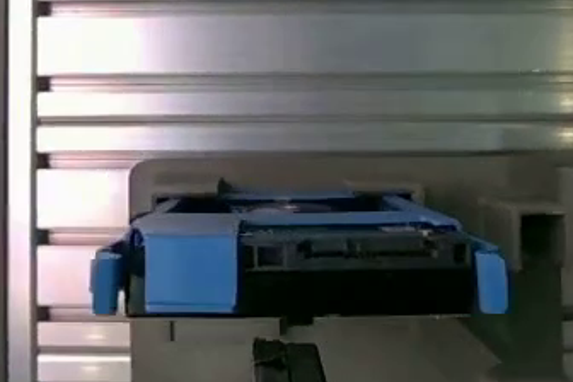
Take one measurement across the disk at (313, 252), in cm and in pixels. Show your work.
Physical span ≈ 11.4 cm
Endpoints: (103, 248), (504, 257)
Span in pixels = √((504 − 103)² + (257 − 248)²) = 401 px
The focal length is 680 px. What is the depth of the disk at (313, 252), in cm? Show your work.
Depth = focal length × physical span ÷ span in pixels = 680 × 11.4 ÷ 401 = 19.3 cm
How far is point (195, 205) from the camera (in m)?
0.281
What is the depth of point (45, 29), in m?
0.353
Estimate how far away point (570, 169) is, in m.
0.347
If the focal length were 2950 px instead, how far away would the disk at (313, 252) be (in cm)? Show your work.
Depth = focal length × physical span ÷ span in pixels = 2950 × 11.4 ÷ 401 = 83.9 cm
